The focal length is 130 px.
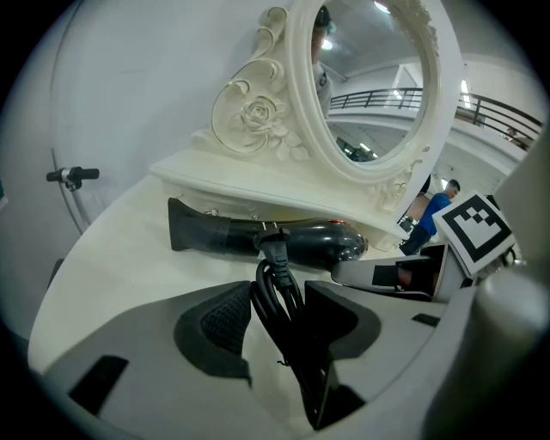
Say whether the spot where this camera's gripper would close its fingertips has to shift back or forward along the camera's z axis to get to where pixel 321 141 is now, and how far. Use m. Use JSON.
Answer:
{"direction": "forward", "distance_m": 0.128}

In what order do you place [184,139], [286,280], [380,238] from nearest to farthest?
[286,280]
[184,139]
[380,238]

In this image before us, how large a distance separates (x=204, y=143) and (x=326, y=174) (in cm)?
27.7

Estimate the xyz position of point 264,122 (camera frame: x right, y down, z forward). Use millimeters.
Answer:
(-20, -172, 201)

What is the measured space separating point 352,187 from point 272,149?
245 millimetres

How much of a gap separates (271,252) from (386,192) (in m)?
0.487

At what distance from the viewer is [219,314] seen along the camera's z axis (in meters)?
0.055

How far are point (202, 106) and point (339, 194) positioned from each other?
1.214ft

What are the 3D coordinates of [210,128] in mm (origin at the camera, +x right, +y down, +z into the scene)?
(-119, -166, 196)

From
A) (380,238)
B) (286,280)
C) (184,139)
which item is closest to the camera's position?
(286,280)

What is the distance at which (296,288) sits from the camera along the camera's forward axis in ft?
0.306

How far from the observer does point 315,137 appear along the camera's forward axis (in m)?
0.232

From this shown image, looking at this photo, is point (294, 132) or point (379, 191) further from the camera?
point (379, 191)

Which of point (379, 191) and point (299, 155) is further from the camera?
point (379, 191)

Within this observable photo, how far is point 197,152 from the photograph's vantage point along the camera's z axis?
21.5 cm

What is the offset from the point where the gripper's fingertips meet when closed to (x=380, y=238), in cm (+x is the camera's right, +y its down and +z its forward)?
(33.5, 1.2, 24.6)

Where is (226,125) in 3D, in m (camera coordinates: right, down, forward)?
(-0.089, -0.168, 0.197)

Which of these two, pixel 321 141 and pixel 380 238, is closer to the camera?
pixel 321 141

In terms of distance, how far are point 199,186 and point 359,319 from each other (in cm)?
20.7

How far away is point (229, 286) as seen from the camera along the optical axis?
2.98 inches

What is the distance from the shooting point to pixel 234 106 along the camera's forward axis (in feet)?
0.585

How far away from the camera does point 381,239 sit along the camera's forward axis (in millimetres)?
358

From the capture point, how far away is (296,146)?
0.826 feet

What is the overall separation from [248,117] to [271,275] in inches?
9.56

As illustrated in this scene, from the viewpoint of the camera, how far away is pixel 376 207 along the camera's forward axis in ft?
1.295

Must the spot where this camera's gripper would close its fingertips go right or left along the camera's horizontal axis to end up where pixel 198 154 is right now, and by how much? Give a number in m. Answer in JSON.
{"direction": "left", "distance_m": 0.157}

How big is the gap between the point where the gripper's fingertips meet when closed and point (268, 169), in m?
0.223
